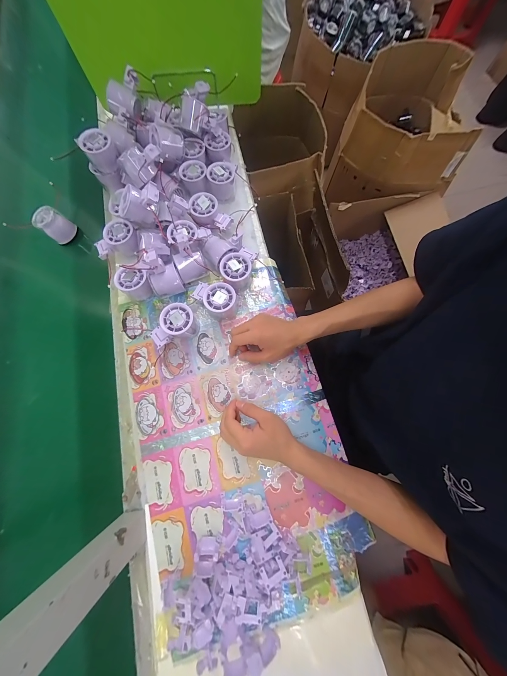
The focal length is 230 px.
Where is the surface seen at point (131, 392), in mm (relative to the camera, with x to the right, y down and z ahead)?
(-225, 101, 424)

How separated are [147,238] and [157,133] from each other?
208mm

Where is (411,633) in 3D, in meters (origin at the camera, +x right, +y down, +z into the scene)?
(0.376, 0.703, 0.546)

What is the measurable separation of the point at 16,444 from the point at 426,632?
3.404 ft

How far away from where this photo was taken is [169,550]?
0.35 m

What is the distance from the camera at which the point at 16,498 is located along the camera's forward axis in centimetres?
44.0

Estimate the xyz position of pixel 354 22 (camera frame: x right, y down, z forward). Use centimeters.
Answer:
(38.2, -118.9, 86.3)

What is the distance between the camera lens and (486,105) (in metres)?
1.25

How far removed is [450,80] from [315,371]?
1.17m

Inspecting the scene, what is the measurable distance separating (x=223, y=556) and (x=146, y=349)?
367 mm

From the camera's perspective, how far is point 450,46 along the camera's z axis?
770mm

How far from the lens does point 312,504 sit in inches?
14.77

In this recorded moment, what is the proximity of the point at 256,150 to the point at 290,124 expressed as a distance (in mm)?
164

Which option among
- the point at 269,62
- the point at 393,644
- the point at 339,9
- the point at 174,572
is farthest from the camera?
the point at 339,9

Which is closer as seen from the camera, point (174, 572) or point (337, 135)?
point (174, 572)

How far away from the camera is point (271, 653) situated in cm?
31.5

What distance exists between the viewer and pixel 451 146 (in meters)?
0.75

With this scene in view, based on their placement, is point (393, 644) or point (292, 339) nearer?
point (292, 339)

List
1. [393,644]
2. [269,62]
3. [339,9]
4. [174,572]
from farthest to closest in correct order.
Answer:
[339,9] → [269,62] → [393,644] → [174,572]

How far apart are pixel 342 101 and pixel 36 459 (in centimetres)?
157.3

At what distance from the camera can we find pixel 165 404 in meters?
0.42

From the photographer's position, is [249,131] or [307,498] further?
[249,131]

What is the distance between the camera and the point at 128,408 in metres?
0.42
